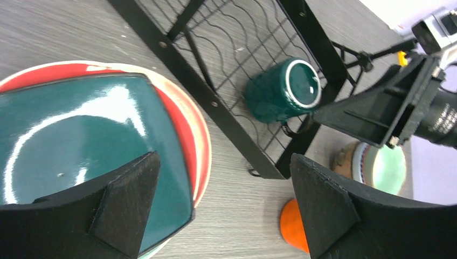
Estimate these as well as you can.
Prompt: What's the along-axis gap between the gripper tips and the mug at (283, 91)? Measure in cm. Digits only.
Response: 16.1

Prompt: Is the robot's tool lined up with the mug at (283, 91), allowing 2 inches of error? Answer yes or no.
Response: no

